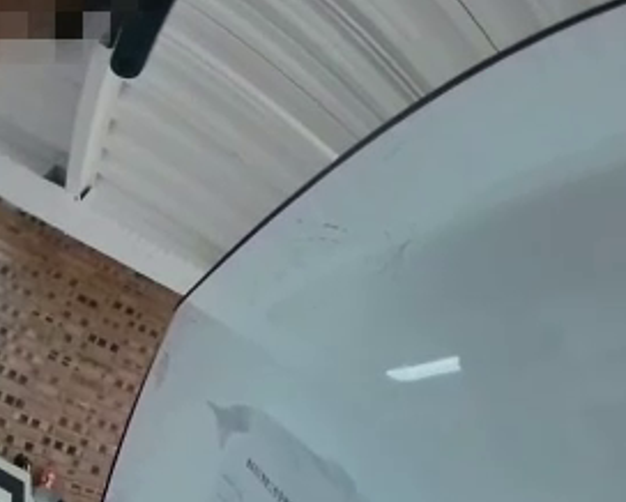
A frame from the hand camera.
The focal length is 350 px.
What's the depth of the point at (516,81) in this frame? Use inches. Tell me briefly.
Looks like 11.7 inches.
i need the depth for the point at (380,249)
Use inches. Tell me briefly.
The camera is 10.7 inches from the point at (380,249).
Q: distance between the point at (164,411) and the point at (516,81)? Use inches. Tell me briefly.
It's about 24.0 inches.
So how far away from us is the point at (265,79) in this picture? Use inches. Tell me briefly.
Looks like 67.0 inches.
